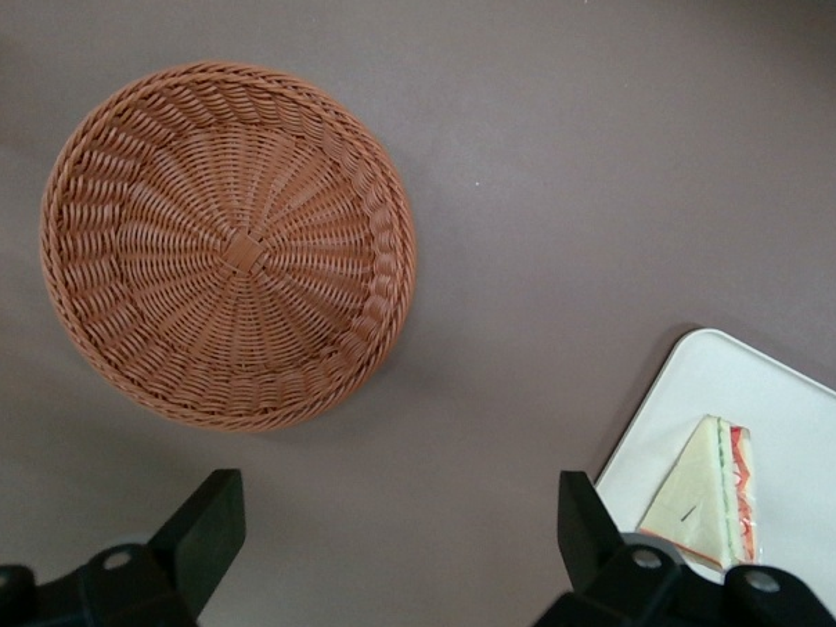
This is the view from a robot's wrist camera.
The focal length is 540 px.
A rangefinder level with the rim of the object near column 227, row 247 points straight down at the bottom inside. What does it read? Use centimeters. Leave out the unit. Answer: 4
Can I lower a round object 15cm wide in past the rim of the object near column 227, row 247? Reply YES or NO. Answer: YES
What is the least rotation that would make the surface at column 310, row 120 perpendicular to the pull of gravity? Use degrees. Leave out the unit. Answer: 62
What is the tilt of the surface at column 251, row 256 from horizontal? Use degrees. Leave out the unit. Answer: 1
